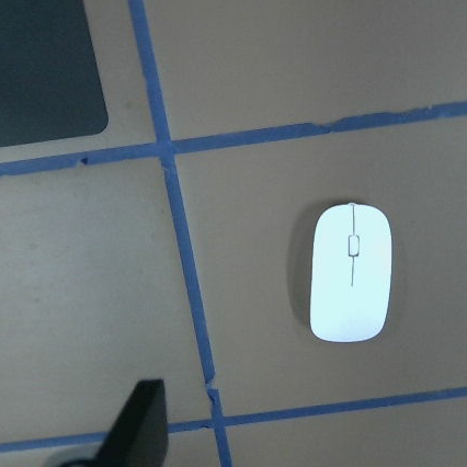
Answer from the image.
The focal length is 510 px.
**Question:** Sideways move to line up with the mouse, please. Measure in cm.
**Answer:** My estimate is 4.1cm right.

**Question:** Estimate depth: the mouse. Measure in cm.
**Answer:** 38.3cm.

